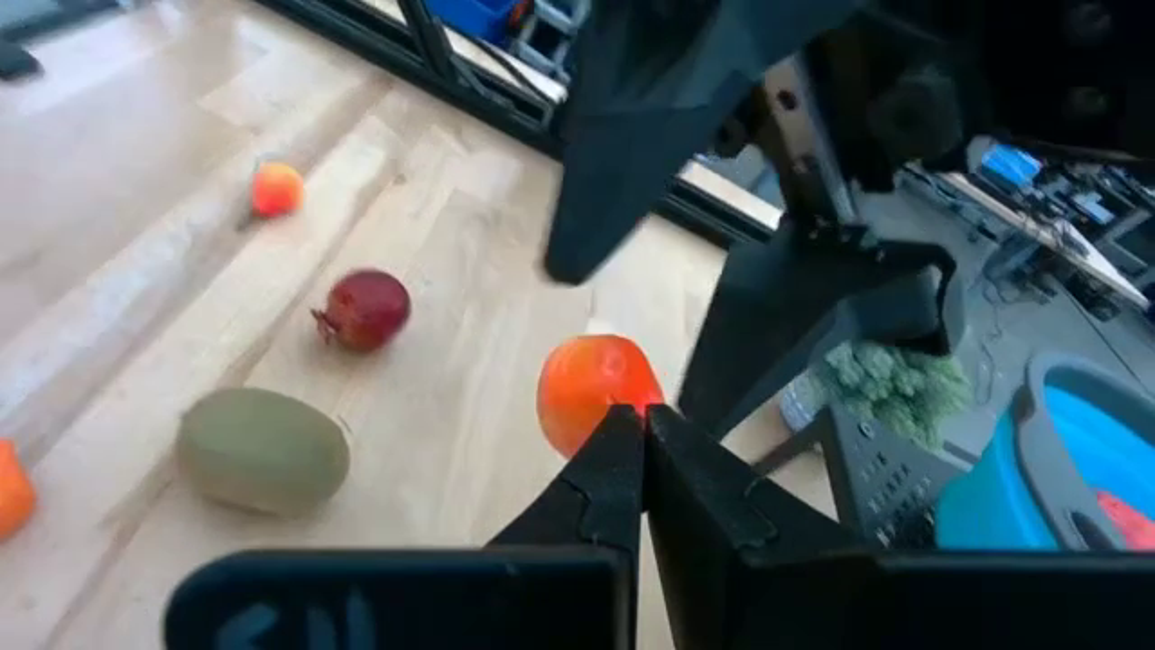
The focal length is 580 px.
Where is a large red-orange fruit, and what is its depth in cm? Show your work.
Position in the image: (596, 371)
Edges: (538, 416), (645, 355)
Span in the image = √((645 - 538)² + (416 - 355)²) = 123 px
Actual span ≈ 2.7 cm
Depth = focal length · actual span / span in the image = 580 · 2.7 / 123 = 12.7 cm
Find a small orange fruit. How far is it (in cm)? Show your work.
Position in the image: (278, 183)
Edges: (277, 163), (277, 215)
Span in the image = 215 - 163 = 52 px
Actual span ≈ 3.4 cm
Depth = focal length · actual span / span in the image = 580 · 3.4 / 52 = 37.9 cm
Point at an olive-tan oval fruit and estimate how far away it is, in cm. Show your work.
Position in the image: (262, 448)
Edges: (247, 508), (279, 394)
Span in the image = √((279 - 247)² + (508 - 394)²) = 118 px
Actual span ≈ 5.1 cm
Depth = focal length · actual span / span in the image = 580 · 5.1 / 118 = 25.1 cm
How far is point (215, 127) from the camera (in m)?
0.41
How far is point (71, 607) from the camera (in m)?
0.22
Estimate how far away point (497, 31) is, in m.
2.08
